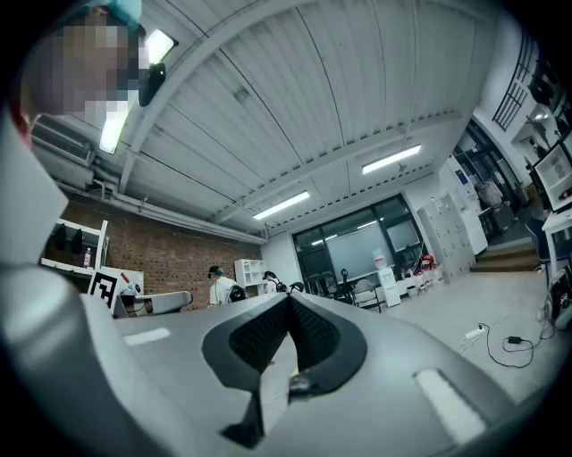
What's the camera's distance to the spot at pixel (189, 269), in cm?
Approx. 214.1 centimetres
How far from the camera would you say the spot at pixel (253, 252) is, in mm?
Approx. 4032 millimetres
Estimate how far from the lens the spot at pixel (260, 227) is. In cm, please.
Approx. 403.1 centimetres
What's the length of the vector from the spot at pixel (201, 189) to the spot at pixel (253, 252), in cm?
Approx. 248.7 centimetres
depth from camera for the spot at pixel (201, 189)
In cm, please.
Approx. 203.4 centimetres
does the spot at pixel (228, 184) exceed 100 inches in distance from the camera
No
